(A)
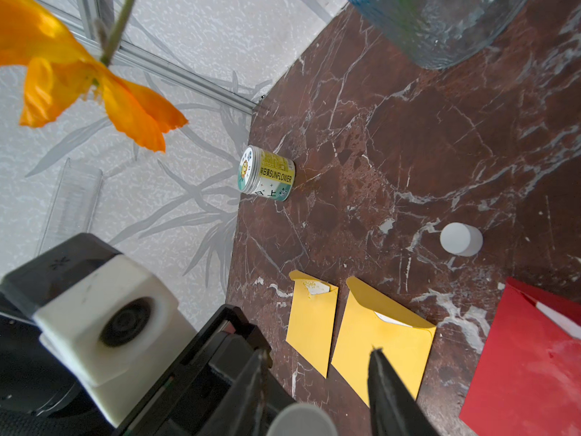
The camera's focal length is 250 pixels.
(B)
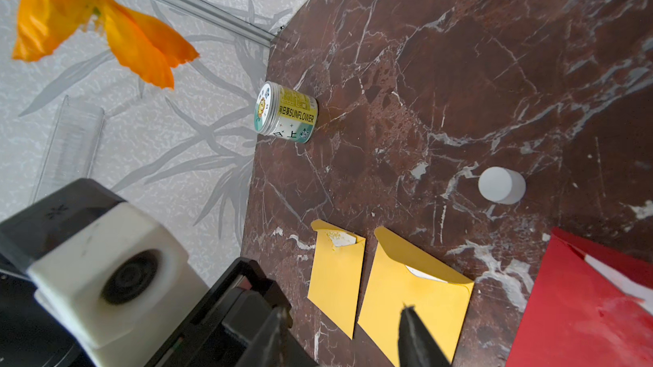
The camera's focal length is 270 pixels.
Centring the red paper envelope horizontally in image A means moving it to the left.
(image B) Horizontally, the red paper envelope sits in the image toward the right.
